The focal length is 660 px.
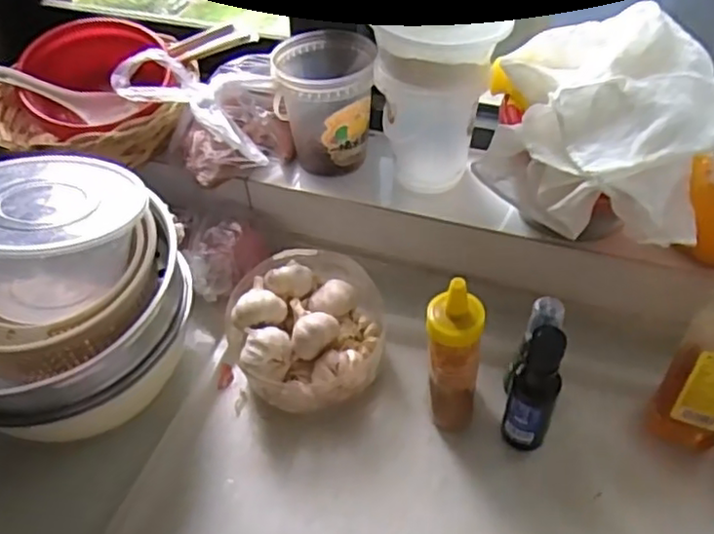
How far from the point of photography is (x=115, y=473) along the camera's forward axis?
2.114 ft

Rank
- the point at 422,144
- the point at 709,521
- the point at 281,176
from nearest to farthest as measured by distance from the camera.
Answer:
the point at 709,521 < the point at 422,144 < the point at 281,176

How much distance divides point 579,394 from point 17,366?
1.799 ft

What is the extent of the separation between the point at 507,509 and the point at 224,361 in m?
0.329

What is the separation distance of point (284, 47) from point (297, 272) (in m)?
0.259

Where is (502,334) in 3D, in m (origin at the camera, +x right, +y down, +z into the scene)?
(0.171, 0.079, 0.768)

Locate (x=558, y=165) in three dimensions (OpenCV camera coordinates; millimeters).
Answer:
(177, -90, 576)

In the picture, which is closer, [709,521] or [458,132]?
[709,521]

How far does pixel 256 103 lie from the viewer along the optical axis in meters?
0.785

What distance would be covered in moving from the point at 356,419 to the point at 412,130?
0.316 m

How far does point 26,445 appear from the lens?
0.664 m

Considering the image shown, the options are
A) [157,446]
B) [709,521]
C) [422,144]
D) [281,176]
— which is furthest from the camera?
[281,176]

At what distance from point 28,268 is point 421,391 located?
41.0 cm

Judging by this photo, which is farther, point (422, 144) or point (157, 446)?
point (422, 144)

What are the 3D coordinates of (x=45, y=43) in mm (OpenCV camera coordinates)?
(-384, -276, 807)

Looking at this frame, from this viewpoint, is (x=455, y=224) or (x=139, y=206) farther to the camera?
(x=455, y=224)

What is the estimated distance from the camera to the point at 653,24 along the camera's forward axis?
58.3cm

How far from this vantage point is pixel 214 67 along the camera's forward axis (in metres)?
0.862

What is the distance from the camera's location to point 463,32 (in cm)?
61.0

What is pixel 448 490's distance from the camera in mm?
623

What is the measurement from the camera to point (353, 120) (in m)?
0.733

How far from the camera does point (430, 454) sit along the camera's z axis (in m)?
0.650

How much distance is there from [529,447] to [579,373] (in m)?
0.138
